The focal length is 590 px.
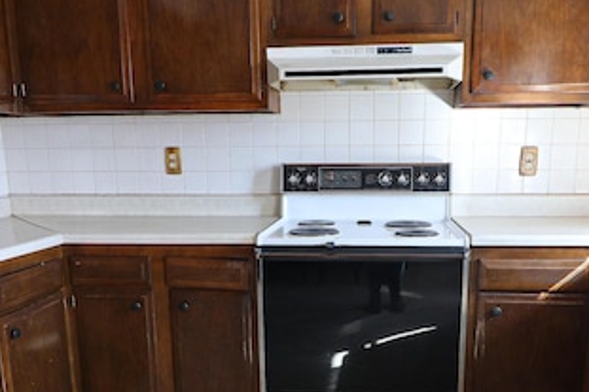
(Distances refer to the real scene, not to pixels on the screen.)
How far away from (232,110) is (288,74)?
272mm

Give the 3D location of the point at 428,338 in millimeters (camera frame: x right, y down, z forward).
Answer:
(495, 522, 2115)

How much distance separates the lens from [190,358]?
2.32 metres

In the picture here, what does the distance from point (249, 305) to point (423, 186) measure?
0.92 m

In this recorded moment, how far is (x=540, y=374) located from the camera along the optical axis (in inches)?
83.9

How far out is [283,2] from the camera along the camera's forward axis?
2.39 meters

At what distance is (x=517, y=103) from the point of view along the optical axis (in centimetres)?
231

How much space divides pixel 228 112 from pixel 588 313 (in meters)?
1.61

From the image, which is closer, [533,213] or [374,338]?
[374,338]

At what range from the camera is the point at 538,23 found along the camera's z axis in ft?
7.43

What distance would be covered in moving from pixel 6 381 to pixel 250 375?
2.81 feet

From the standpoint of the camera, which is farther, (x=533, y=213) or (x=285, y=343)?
(x=533, y=213)

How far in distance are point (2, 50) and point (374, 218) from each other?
1.66m

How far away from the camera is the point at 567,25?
2.25 metres

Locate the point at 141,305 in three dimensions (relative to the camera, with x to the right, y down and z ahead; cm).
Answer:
(-60, 43, 231)

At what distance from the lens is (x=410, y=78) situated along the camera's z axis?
244 centimetres

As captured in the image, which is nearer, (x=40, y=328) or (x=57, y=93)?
(x=40, y=328)

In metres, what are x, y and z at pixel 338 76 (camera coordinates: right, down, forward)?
(0.17, -0.45, 2.37)

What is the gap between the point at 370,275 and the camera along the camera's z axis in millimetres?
2110

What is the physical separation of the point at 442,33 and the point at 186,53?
1.00 m

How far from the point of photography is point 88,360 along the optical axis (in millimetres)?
2376
